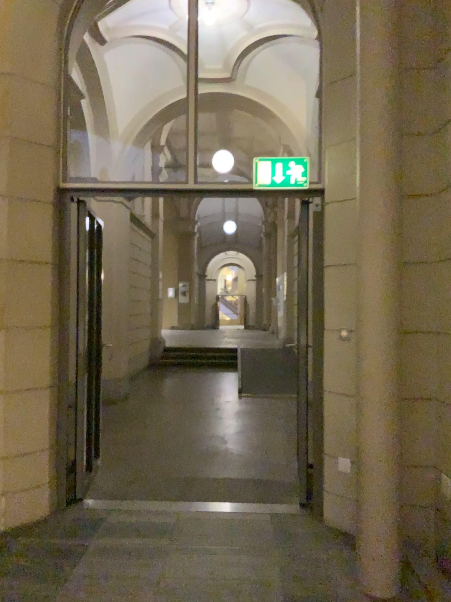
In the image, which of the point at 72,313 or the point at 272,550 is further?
the point at 72,313

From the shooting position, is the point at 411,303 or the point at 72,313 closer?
the point at 411,303

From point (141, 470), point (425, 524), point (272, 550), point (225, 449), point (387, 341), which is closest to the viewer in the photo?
point (387, 341)

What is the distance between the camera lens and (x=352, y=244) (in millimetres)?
2980

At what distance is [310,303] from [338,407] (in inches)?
28.3

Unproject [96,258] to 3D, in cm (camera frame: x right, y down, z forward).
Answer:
(-100, -28, 393)

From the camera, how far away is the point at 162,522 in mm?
3062

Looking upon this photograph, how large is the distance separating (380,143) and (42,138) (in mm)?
2080

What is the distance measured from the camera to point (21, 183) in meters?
3.12

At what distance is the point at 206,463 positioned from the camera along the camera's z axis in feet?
13.6

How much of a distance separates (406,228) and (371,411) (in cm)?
119

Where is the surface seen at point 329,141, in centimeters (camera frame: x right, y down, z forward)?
(70, -102, 336)

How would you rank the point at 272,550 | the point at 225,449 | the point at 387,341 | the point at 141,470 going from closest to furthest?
1. the point at 387,341
2. the point at 272,550
3. the point at 141,470
4. the point at 225,449

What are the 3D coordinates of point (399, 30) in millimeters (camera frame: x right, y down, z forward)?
(855, -1290, 2455)

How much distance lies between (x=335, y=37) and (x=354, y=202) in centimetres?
125

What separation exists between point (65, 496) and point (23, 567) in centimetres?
82

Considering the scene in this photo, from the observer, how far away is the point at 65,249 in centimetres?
345

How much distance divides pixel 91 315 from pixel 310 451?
75.5 inches

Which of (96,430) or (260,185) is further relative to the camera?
(96,430)

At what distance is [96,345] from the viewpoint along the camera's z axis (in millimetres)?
3951

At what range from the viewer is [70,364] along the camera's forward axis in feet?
11.5

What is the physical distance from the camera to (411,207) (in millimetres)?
2990

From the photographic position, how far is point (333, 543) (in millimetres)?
2854
